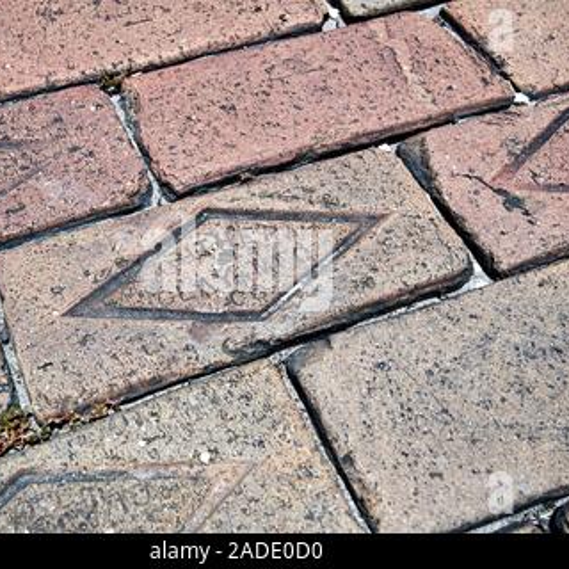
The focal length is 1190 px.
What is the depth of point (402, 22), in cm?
65.1
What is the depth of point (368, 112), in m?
0.609
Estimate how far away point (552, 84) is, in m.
0.629
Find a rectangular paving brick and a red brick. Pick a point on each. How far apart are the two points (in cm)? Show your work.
Rectangular paving brick: at (221, 280), depth: about 55.4 cm
Red brick: at (306, 96), depth: about 61.6 cm
Gap across the image: about 10.4 cm
Depth gap = 61.6 - 55.4 = 6.2 cm
Straight-line distance = sqrt(gap across the image^2 + depth gap^2) = sqrt(10.4^2 + 6.2^2) = 12.1 cm
